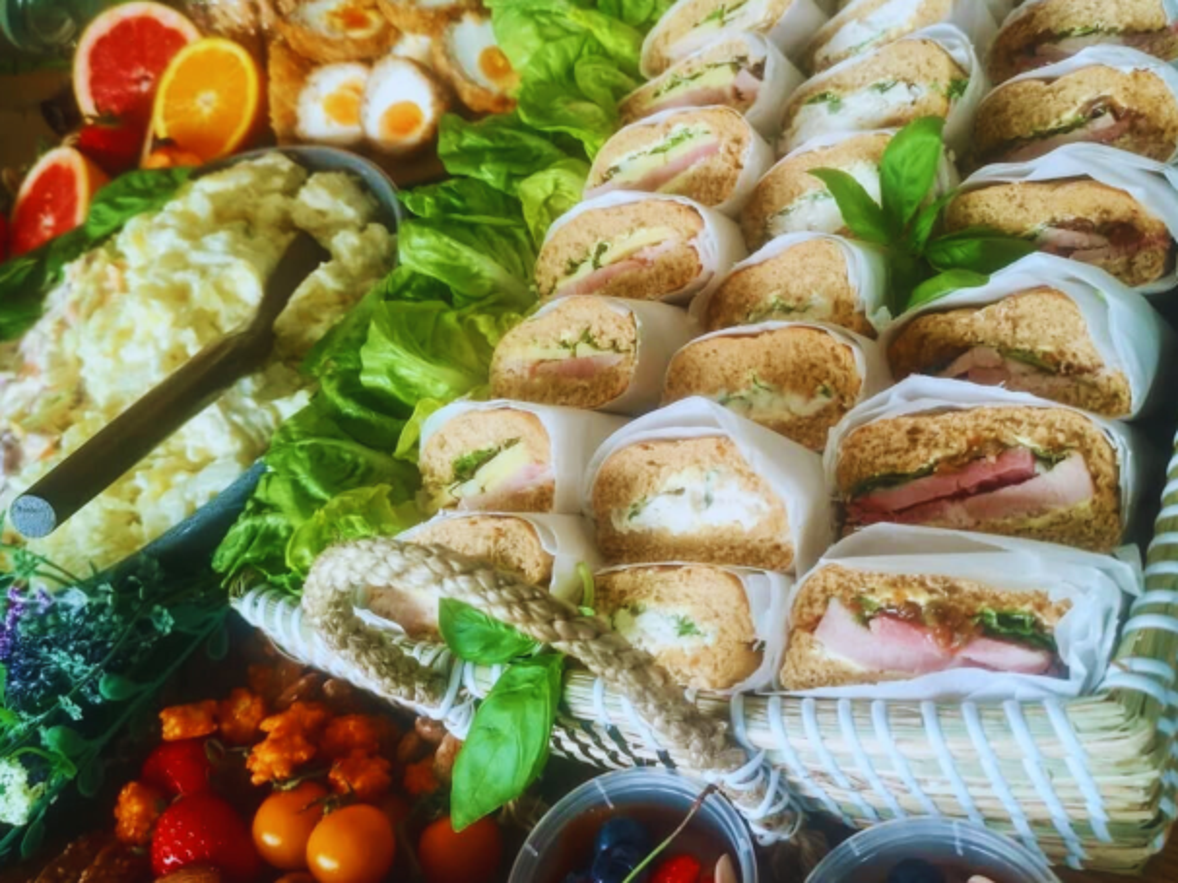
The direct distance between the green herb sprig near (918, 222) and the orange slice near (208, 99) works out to 54.1 centimetres.
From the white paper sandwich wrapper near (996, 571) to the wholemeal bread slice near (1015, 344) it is 10.0 centimetres.
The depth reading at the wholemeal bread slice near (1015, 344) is 54.3 centimetres.
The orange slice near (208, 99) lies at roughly 95.7 centimetres from the camera.
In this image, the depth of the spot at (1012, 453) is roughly 51.6 centimetres.
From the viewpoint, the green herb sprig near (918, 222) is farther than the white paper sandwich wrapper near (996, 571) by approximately 9.1 centimetres.
